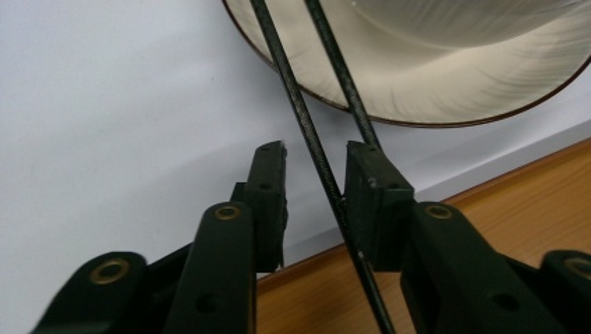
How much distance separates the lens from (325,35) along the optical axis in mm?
113

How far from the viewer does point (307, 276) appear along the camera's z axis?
126 mm

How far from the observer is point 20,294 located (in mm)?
127

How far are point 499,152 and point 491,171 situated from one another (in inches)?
0.44

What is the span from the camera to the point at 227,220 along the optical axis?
6.9 centimetres

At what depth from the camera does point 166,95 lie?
0.146 metres

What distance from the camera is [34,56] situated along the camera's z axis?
148 mm

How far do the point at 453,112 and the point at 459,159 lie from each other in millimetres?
29

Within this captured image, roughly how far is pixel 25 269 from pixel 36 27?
11.7 cm

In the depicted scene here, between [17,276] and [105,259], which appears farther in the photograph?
[17,276]

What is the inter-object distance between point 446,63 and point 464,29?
0.051 meters

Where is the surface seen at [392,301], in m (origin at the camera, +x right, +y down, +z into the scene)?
(0.041, 0.056, 0.126)

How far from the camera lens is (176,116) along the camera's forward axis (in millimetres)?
144

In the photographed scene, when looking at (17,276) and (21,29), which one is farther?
(21,29)

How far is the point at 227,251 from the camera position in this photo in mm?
60

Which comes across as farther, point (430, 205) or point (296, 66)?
point (296, 66)

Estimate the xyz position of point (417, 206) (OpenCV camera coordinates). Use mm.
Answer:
(30, 10, 75)
